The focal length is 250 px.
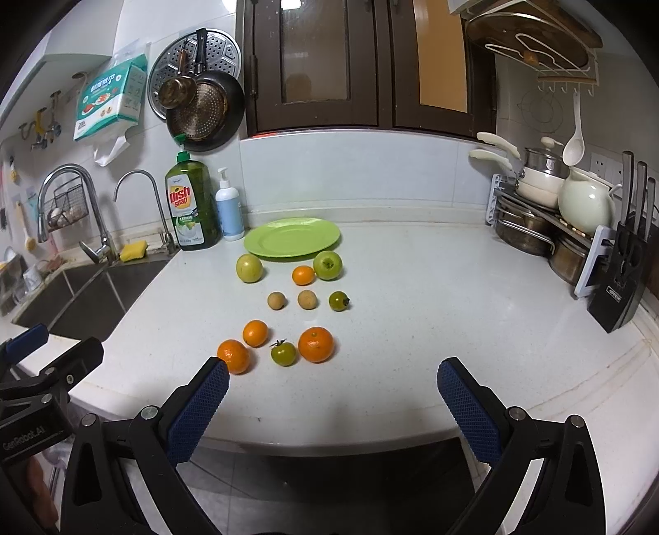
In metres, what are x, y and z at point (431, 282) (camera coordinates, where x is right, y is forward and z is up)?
(0.177, 0.432, 0.002)

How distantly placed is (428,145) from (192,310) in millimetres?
676

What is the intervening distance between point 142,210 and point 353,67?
77.1cm

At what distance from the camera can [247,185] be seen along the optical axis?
0.625m

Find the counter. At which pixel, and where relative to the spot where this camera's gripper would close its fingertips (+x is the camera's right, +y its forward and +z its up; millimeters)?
(412, 329), offset (109, 207, -28)

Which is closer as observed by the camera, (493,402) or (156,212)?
(493,402)

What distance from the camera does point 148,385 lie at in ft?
0.813

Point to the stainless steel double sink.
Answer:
(78, 301)

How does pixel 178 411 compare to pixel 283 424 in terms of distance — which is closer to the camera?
pixel 178 411

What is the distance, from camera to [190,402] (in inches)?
2.86

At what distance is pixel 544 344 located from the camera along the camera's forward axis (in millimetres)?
281

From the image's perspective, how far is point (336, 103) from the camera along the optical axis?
22.44 inches

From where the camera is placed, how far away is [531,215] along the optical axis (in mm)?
475

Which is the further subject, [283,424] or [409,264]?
[409,264]

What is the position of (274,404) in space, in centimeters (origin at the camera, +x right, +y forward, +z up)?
(-6.3, 24.5, -13.0)

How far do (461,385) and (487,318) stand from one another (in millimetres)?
325

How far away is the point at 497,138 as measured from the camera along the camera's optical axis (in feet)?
1.579

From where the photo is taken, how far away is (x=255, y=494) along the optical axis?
50.7 centimetres

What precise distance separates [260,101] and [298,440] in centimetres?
75.8

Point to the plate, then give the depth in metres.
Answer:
(293, 238), 0.597 metres
